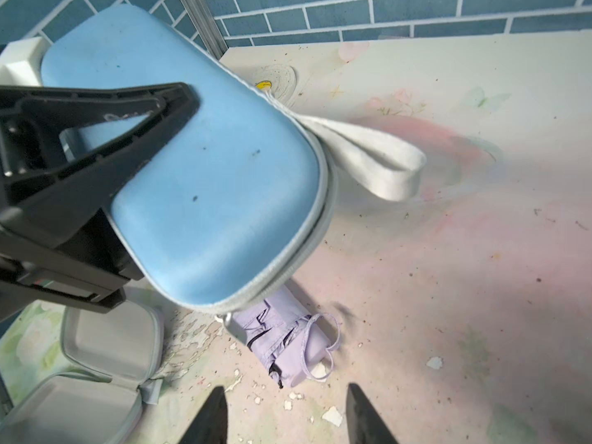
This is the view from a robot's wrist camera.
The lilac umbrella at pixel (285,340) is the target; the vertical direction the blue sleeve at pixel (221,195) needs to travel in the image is down.
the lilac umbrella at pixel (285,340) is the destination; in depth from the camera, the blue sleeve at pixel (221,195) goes farther
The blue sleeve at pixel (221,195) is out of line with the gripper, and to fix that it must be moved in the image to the right.
